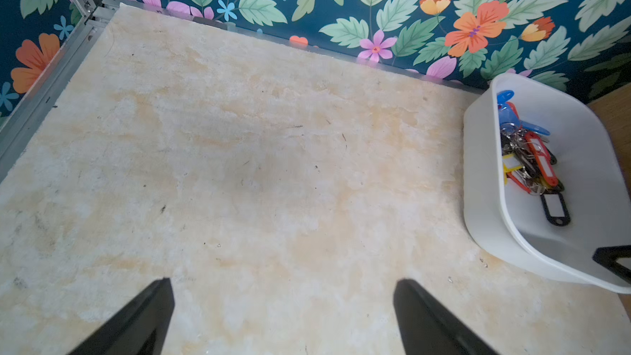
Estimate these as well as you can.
Is the keys seen at (527, 164) beyond where the jaws end up after a 61 cm advance along their pointing direction? Answer: no
Is the box seen at (482, 200) beyond where the jaws end up after a 40 cm advance along their pointing direction? Answer: no
Where does the keys seen at (527, 164) sit laterally compared with the fingertips? Answer: 34.6 cm right
